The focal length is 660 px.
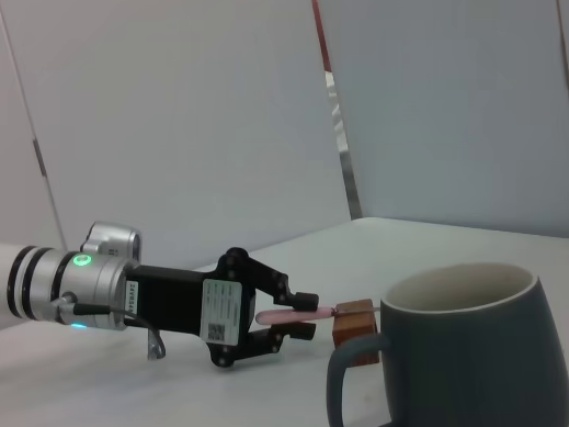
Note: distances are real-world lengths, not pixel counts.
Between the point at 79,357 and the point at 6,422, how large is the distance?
122mm

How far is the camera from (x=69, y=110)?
0.83 meters

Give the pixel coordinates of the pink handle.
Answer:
(280, 316)

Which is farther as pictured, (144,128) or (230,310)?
(144,128)

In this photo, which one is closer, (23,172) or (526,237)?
(526,237)

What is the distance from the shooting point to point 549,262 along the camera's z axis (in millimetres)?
625

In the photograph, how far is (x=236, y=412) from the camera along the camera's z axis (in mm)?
455

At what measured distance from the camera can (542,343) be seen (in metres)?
0.31

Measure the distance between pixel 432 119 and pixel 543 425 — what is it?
56.4cm

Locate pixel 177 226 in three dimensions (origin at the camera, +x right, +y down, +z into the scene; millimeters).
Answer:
(-145, 18, 903)

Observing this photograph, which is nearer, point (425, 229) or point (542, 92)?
point (542, 92)

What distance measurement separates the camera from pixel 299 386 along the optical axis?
0.47 meters

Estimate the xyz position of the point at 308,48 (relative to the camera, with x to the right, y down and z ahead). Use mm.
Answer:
(35, -236, 954)

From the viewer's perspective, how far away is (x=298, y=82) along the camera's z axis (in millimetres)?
953

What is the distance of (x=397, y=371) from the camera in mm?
330

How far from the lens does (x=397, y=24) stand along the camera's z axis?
0.83 m

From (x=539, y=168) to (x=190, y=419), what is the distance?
45.7 cm

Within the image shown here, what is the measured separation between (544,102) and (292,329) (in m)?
0.36
